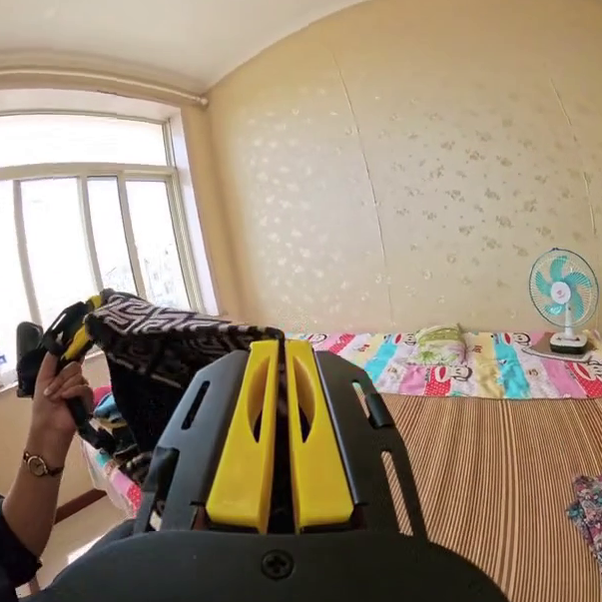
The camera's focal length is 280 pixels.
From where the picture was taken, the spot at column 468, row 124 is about 1542mm away.
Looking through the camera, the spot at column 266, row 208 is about 2505mm away.
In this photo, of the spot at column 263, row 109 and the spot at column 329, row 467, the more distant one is the spot at column 263, row 109.
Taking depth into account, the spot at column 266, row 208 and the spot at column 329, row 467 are 2618mm apart.
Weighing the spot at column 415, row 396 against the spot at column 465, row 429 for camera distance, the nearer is the spot at column 465, row 429.
